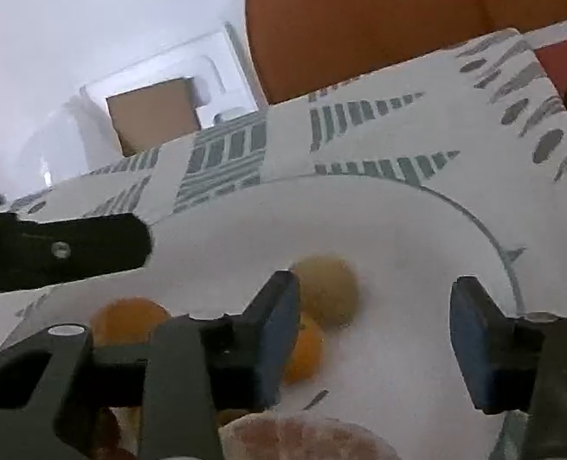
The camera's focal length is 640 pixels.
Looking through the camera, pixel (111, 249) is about 172 mm away.
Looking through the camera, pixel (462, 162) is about 293 mm away.
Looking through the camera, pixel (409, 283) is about 213 mm away.
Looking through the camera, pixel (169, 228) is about 283 mm away.
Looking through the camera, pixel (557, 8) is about 598 mm away.
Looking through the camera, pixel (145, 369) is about 91 mm away.
